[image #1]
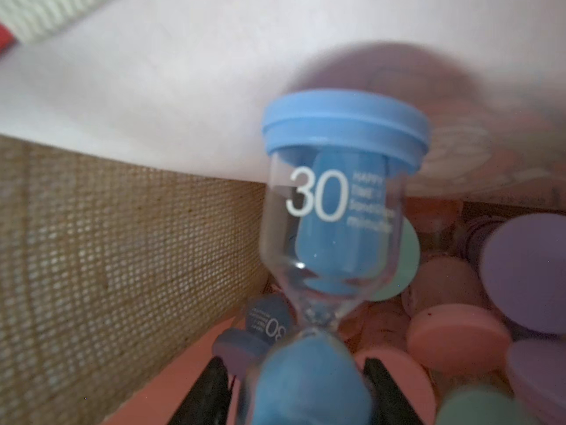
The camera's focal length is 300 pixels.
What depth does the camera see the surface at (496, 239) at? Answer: Around 11.4 cm.
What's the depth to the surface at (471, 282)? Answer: 13.7 cm.
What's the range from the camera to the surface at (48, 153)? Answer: It's roughly 7.9 cm from the lens.
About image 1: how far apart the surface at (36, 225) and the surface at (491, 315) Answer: approx 15.9 cm
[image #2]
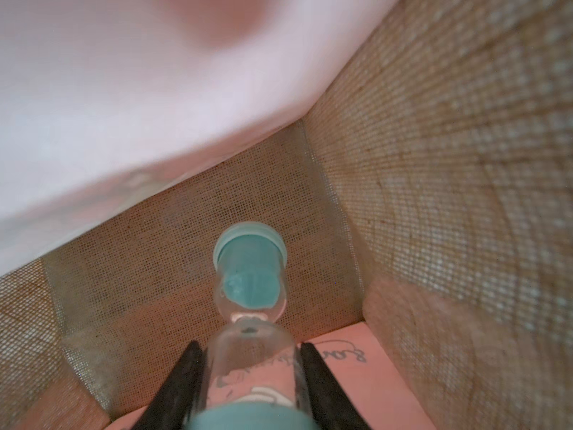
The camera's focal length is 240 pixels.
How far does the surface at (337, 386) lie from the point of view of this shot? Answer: It's roughly 7.2 cm from the lens.
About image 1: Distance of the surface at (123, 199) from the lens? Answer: Approximately 10.0 cm.
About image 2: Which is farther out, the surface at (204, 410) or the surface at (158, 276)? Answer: The surface at (158, 276), by depth.
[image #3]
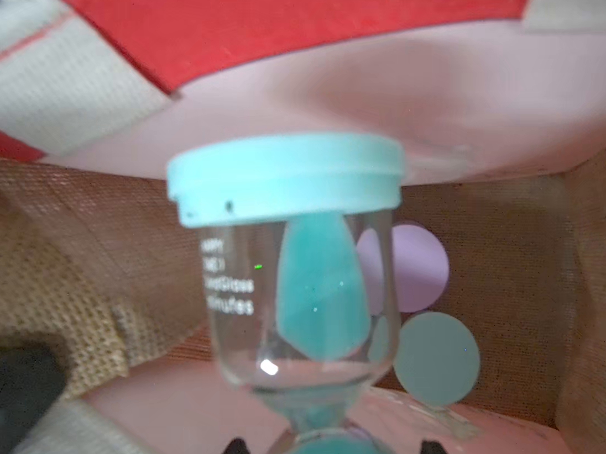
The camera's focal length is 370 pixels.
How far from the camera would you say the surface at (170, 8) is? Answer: Close to 7.3 cm.
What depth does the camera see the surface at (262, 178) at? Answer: It's about 6.4 cm away.
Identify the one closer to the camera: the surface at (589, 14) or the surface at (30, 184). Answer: The nearer one is the surface at (589, 14).
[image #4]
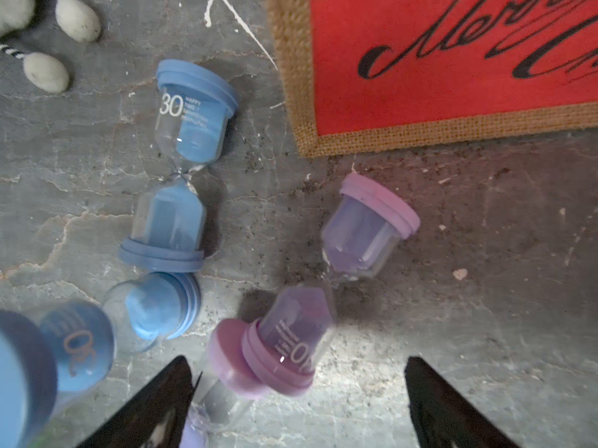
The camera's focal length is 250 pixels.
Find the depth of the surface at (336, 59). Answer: That's 9.6 cm.
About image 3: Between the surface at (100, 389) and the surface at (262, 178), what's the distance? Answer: I get 11.2 cm.
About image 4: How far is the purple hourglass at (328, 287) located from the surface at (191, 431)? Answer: Around 10.7 cm, point to point.
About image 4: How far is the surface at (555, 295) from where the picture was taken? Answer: Depth: 14.1 cm.
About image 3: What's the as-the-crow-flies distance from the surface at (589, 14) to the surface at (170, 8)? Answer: Around 7.6 cm.
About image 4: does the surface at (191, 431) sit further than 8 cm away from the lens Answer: Yes
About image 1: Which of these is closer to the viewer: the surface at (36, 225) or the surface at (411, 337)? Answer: Looks like the surface at (36, 225).
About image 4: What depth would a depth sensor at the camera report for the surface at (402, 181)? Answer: It's 15.2 cm away.
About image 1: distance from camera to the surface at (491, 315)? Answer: Close to 11.9 cm.
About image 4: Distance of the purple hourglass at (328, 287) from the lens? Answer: The purple hourglass at (328, 287) sits about 15.5 cm away.
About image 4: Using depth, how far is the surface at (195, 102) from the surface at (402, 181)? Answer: About 12.3 cm, straight-line.
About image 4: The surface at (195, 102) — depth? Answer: Roughly 13.1 cm.
